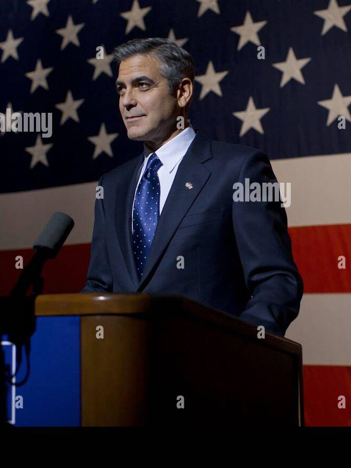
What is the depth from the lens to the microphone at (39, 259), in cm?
114.5
